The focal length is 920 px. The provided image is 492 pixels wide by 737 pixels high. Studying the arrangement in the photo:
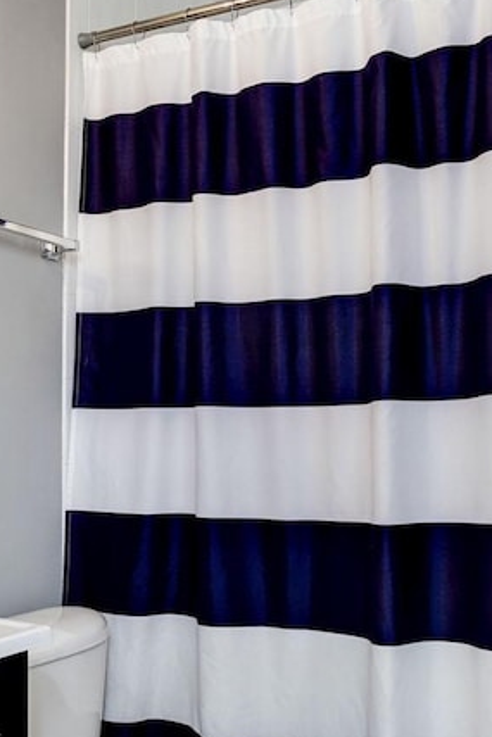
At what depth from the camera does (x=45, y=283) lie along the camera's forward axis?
198cm

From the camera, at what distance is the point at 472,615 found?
167 cm

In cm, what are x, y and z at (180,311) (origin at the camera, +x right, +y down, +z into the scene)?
(-14, -12, 198)

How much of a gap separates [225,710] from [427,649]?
1.44ft

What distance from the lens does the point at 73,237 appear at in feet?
6.82

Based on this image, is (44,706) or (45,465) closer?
(44,706)

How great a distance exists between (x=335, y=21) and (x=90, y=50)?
1.91 ft

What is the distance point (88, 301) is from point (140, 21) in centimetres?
67

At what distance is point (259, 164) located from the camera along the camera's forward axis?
1.92 m

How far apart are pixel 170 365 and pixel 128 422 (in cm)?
16

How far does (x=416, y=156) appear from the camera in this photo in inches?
70.2

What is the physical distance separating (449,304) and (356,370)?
216mm

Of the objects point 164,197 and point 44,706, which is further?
point 164,197

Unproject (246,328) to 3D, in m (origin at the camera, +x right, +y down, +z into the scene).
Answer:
(0.00, -0.08, 1.90)

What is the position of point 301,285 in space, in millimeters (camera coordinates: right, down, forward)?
(110, -167, 1868)

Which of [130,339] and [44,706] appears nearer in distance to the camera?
[44,706]

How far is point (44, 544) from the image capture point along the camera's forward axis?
6.37 feet

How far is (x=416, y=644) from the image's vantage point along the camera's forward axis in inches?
66.9

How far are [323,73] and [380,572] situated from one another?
99 cm

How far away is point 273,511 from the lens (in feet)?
6.08

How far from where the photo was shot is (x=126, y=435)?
1994mm
